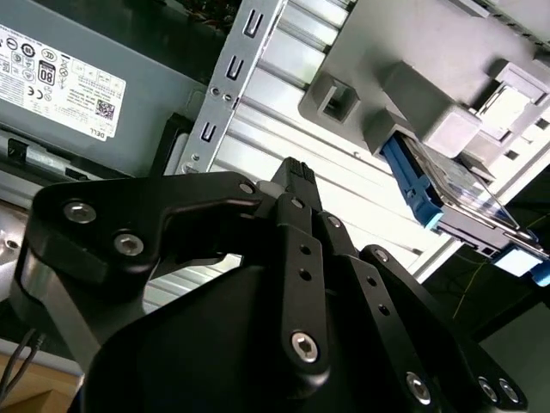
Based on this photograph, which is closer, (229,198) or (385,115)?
(229,198)

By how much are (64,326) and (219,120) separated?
0.134 meters

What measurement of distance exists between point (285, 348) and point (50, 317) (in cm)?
5.7

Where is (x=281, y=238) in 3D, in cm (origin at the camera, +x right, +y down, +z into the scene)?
(0.2, 0.9, 9.6)

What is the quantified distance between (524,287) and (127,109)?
6.314 ft

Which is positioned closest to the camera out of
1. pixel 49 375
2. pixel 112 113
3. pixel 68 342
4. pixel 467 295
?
pixel 68 342

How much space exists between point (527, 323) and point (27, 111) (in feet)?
6.738

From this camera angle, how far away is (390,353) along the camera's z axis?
0.071 metres

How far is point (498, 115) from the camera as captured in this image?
1.066ft

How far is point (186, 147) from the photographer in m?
0.193

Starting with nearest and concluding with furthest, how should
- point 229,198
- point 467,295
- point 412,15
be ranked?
point 229,198 < point 412,15 < point 467,295

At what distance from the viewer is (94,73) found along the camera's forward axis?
18.7 cm

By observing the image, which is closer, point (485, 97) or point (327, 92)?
point (327, 92)

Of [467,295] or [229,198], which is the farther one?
[467,295]

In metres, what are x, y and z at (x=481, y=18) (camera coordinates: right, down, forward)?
(0.180, -0.161, 0.290)

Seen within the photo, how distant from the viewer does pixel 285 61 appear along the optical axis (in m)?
0.326

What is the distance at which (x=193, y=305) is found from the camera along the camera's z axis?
2.80 inches

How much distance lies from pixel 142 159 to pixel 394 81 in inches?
9.24

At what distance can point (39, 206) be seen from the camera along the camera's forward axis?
0.229ft

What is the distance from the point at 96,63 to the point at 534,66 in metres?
0.361

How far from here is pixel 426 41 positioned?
0.999 feet

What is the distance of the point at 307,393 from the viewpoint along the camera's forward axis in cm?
6.0

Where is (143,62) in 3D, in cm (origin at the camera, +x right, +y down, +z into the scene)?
(-7.0, -7.7, 18.3)
